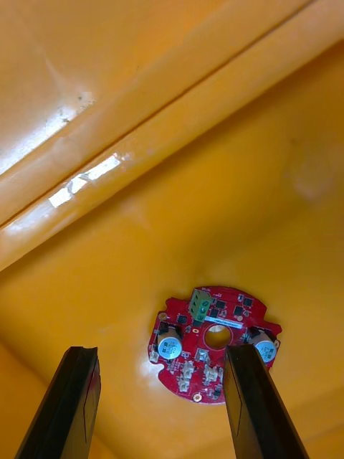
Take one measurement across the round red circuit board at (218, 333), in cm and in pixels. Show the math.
Real size ≈ 9.2 cm
Edges: (159, 379), (261, 302)
Size in pixels = √((261 − 159)² + (379 − 302)²) = 128 px
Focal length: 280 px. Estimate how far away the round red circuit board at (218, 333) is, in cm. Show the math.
Distance = focal length × real size ÷ size in pixels = 280 × 9.2 ÷ 128 = 20.1 cm
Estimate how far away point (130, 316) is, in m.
0.20
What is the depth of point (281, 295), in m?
0.20
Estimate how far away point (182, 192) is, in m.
0.18
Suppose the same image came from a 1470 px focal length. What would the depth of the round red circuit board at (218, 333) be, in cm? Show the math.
Distance = focal length × real size ÷ size in pixels = 1470 × 9.2 ÷ 128 = 105.7 cm
